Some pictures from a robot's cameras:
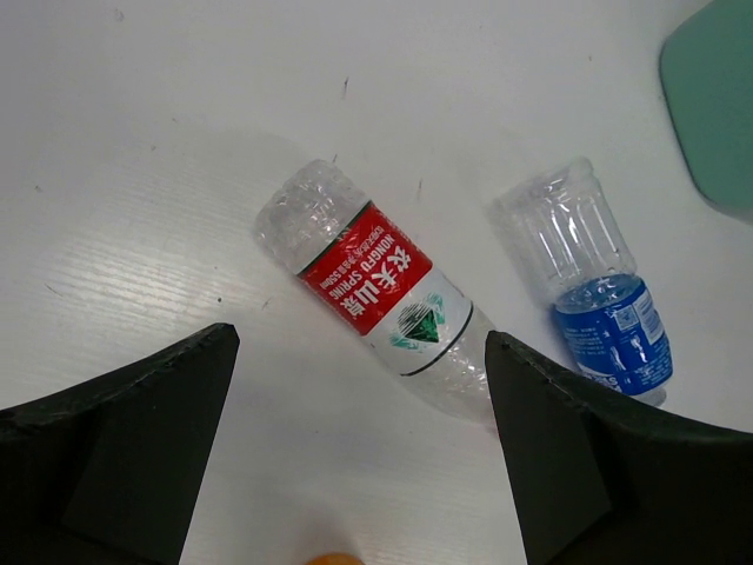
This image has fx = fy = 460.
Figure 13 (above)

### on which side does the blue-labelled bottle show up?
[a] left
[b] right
b

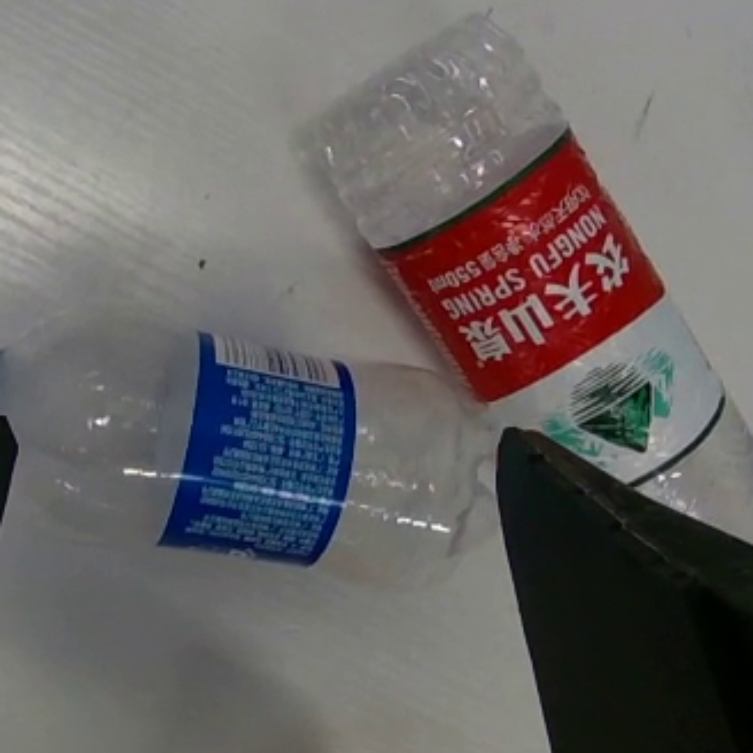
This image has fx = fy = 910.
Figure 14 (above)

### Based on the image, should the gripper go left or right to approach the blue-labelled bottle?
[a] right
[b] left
b

